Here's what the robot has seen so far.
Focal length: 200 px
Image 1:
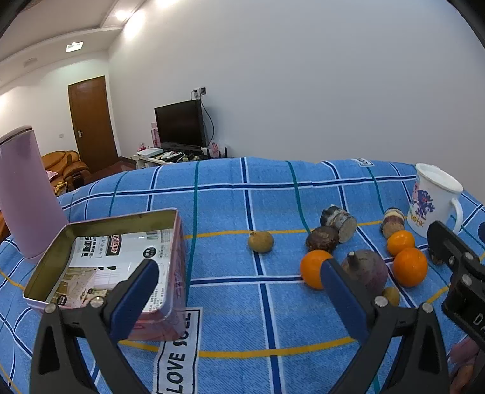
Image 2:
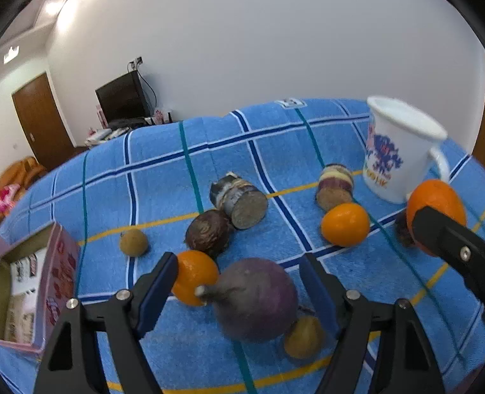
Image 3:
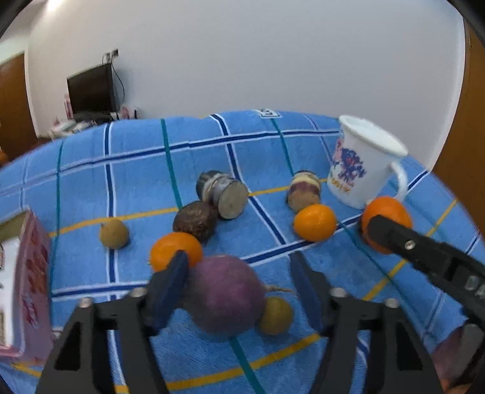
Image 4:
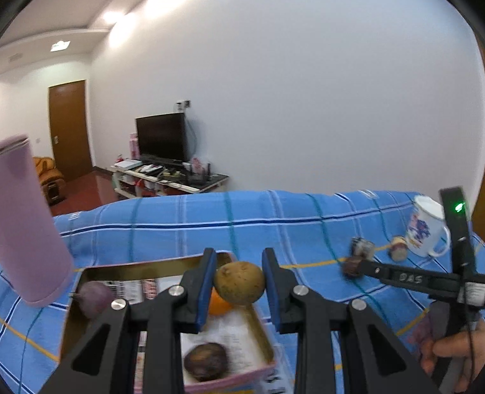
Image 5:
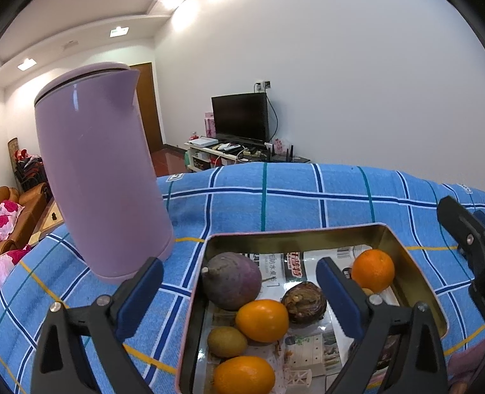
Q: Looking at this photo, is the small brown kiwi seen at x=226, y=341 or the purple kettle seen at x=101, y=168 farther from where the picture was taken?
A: The purple kettle
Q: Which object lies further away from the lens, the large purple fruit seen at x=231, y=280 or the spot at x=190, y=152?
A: The spot at x=190, y=152
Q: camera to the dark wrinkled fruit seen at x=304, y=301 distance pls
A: Around 13.4 centimeters
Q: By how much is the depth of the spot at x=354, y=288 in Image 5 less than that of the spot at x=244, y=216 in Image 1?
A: 20.4 centimeters
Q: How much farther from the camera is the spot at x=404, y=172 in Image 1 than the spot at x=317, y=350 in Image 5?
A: 18.5 centimeters
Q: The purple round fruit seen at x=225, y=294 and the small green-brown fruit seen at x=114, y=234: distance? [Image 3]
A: Around 11.2 centimeters
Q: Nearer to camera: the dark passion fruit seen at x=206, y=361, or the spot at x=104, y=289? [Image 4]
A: The dark passion fruit seen at x=206, y=361
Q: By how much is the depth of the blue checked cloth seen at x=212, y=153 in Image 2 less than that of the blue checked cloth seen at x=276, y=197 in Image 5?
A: 3.7 centimeters
